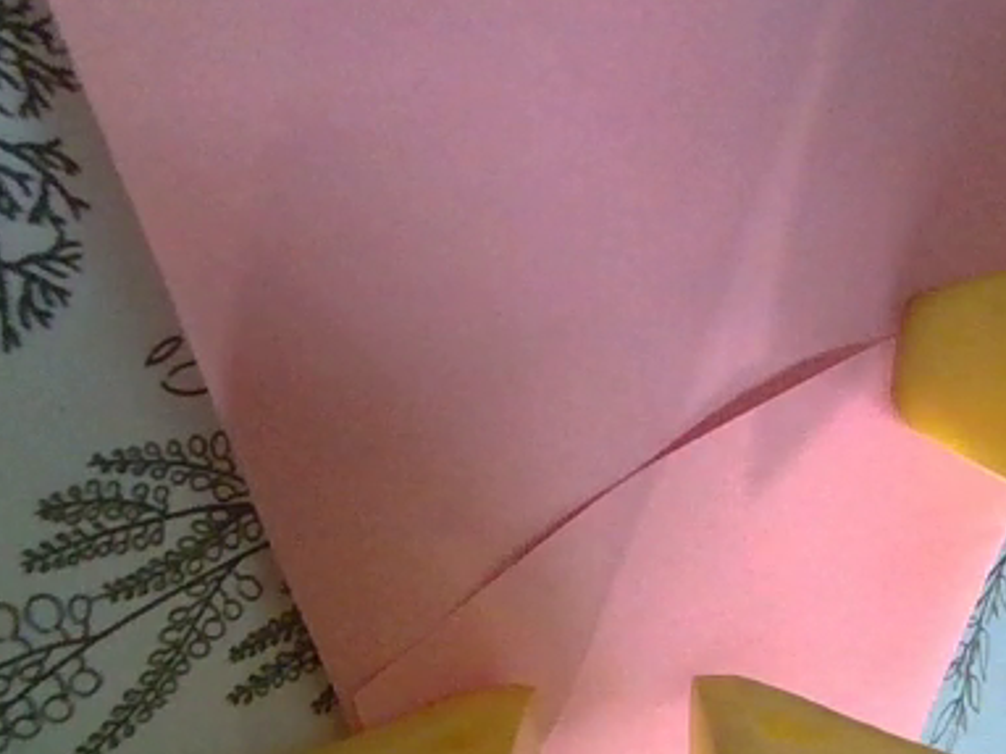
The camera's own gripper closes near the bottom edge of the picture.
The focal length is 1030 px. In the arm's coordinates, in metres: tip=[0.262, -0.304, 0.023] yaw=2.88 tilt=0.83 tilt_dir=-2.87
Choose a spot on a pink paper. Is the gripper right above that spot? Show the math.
Pink paper: at (560, 80)
Where the gripper would land: (566, 709)
Gap right in the image ≈ -0.001 m
Gap up in the image ≈ 0.059 m
Image right, in the arm's axes = (cos(yaw), sin(yaw)) = (cos(2.88), sin(2.88)) = (-0.966, 0.259)
Image up, in the arm's axes = (-sin(yaw), cos(yaw)) = (-0.259, -0.966)
Move = gap right * image right + gap up * image up = -0.001 * (-0.966, 0.259) + 0.059 * (-0.259, -0.966) = (-0.014, -0.057) m
Target = tip + move = (0.262, -0.304) + (-0.014, -0.057) = (0.248, -0.361) m
Length of the move = sqrt((-0.014)^2 + (-0.057)^2) = 0.059 m
Lined up (within 0.02 m)? 0.059 >= 0.02, so no
